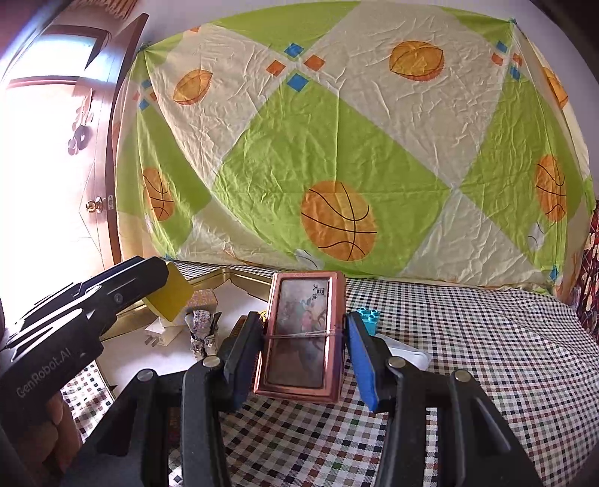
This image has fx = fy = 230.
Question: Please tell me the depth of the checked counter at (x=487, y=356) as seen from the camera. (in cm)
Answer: approx. 20.9 centimetres

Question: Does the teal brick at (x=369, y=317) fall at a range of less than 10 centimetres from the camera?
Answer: no

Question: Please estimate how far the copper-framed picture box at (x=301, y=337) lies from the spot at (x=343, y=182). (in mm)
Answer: approx. 371 millimetres

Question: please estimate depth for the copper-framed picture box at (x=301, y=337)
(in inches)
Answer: approx. 4.2 inches

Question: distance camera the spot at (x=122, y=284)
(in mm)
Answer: approx. 89 millimetres

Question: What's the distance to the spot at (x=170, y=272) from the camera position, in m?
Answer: approx. 0.127 metres

